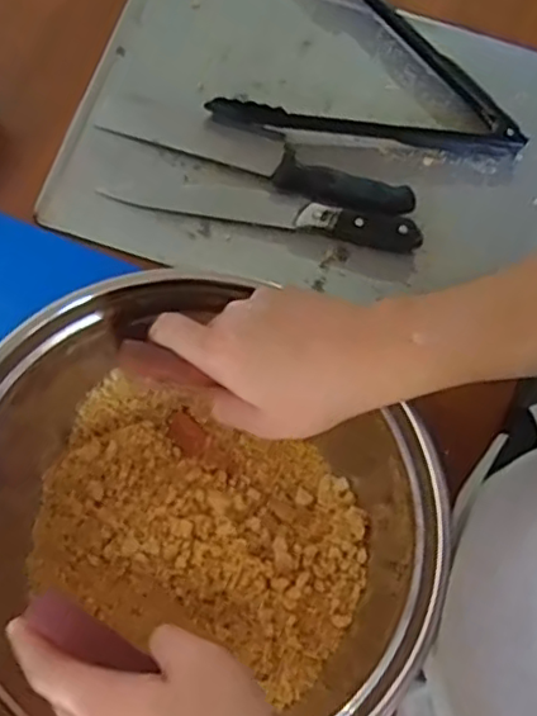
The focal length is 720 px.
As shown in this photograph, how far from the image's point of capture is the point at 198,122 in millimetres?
688

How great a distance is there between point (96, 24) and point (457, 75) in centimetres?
35.8

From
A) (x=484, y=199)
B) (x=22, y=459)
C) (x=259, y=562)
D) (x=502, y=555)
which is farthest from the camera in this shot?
(x=484, y=199)

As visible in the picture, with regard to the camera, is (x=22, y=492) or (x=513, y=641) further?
(x=22, y=492)

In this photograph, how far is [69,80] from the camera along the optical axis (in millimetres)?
717

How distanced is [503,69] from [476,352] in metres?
0.463

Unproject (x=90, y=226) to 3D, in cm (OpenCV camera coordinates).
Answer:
(-16.1, -11.9, 64.1)

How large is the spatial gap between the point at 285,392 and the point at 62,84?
1.634ft

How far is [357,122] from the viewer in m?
0.683

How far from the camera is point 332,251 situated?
2.139 feet

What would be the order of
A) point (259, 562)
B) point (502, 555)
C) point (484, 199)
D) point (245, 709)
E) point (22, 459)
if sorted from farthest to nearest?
1. point (484, 199)
2. point (22, 459)
3. point (259, 562)
4. point (502, 555)
5. point (245, 709)

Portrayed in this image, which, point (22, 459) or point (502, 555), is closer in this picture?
point (502, 555)

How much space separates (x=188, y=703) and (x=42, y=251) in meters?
0.438

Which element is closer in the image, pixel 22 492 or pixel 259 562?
pixel 259 562

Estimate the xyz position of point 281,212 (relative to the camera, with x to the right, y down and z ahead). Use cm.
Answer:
(1.1, -13.2, 65.6)

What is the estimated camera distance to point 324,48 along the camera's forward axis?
73.1 centimetres

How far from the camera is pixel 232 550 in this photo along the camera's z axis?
0.516 metres

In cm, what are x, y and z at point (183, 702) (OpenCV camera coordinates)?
(-3.6, 14.5, 30.0)

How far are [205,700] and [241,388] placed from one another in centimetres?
15.6

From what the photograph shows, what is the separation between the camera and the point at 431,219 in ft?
2.211

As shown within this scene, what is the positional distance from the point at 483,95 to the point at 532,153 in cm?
7.3

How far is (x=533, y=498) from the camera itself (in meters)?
0.391

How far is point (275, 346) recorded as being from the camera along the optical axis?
0.374 metres
